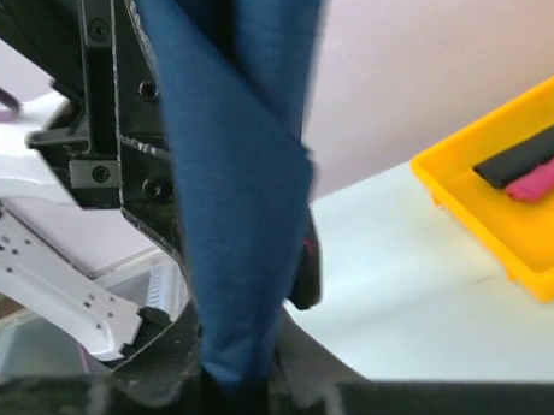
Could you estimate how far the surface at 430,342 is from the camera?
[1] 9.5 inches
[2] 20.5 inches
[2] 20.5 inches
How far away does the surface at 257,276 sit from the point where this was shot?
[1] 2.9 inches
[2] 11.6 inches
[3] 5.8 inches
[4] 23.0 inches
[1] 2.9 inches
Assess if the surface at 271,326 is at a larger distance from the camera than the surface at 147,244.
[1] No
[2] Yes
[1] No
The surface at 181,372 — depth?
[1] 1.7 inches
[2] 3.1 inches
[2] 3.1 inches
